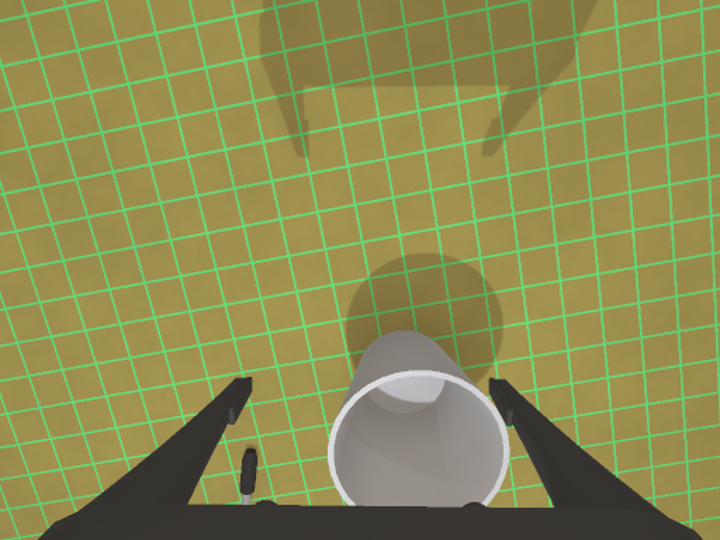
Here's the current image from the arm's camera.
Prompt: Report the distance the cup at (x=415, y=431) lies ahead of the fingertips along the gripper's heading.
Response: approximately 14.1cm

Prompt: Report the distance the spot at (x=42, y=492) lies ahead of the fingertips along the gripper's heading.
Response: approximately 16.2cm

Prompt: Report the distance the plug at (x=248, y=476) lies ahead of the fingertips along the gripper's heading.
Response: approximately 15.2cm

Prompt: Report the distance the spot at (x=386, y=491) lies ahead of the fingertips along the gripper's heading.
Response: approximately 8.5cm

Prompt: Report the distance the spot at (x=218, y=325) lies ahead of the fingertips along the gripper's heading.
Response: approximately 16.4cm

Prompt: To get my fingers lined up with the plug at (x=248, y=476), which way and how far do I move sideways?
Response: 8.7cm left

